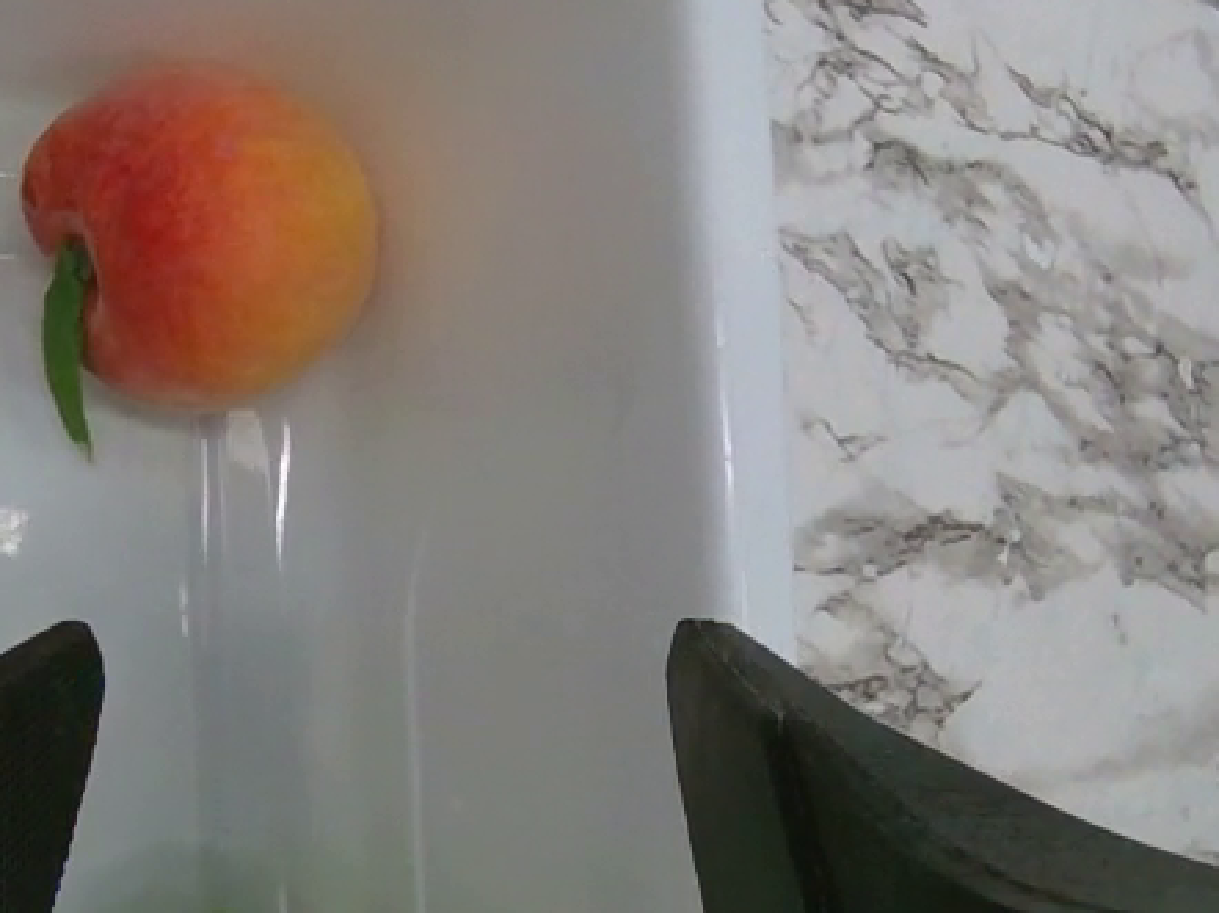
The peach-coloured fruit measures 6.7 cm across.
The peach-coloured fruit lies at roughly 23.0 cm from the camera.
